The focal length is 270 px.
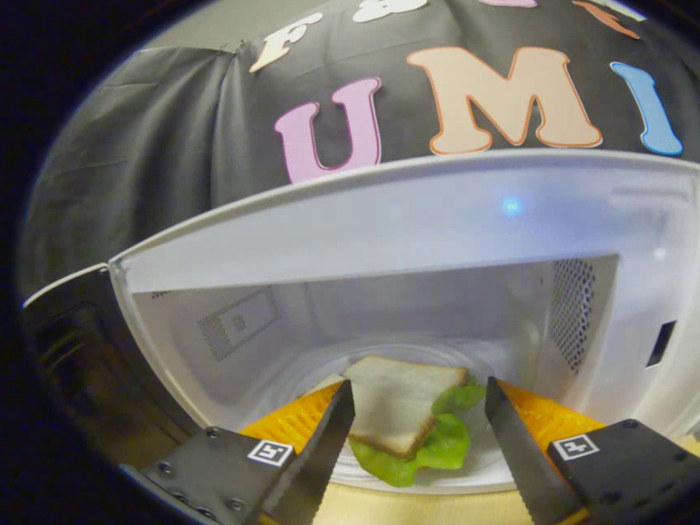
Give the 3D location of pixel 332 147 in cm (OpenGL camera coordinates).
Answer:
(-5.2, 27.8, -52.2)

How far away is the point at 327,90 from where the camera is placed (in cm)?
50.2

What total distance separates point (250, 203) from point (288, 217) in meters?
0.017

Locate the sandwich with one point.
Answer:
(403,412)

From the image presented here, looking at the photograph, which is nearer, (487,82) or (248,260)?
(248,260)

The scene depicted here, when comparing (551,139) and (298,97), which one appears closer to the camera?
(551,139)

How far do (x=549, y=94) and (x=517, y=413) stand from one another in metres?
0.584

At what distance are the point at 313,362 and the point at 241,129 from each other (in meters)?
0.737

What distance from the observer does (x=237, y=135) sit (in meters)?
0.660

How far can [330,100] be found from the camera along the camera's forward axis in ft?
1.649

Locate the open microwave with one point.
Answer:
(416, 243)

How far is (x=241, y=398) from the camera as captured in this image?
0.236 m

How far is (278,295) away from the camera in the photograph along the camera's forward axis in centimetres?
36.2

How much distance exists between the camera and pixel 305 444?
7.7 cm

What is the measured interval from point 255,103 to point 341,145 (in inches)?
15.30

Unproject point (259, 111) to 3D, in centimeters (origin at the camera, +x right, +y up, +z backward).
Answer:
(-29.6, 47.9, -60.8)

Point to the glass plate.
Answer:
(481, 457)

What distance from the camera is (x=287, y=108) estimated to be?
1.843 ft

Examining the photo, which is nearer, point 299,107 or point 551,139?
point 551,139

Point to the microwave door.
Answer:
[75, 350]

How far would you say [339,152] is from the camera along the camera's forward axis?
0.517 meters
